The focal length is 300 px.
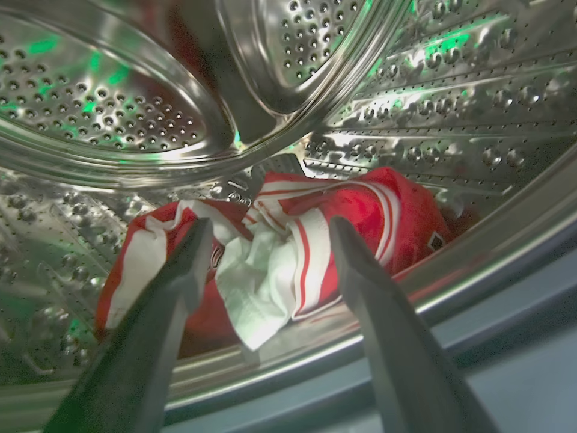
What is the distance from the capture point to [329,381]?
0.163 meters

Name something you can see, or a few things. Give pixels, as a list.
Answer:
- red-and-white clothes [280,258]
- perforated steel drum [76,102]

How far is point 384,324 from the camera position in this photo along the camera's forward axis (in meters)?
0.072

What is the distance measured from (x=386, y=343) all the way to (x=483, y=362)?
0.332 ft

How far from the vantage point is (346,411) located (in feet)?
0.502

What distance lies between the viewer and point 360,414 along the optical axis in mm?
151

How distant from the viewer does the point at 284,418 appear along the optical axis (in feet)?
0.508

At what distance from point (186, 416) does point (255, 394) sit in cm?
3.8

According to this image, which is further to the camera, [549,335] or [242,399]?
[242,399]

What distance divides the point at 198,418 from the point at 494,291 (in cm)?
16.2

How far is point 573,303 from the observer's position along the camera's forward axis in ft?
0.391

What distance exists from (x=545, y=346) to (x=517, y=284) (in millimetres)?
26

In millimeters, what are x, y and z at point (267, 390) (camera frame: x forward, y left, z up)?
(163, 12, -95)

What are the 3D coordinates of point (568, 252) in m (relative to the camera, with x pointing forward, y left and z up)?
(0.125, -0.116, -0.015)

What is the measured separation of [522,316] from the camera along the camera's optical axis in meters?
0.132

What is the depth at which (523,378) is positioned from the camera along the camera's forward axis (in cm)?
12.5

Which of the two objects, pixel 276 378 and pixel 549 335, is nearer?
pixel 549 335
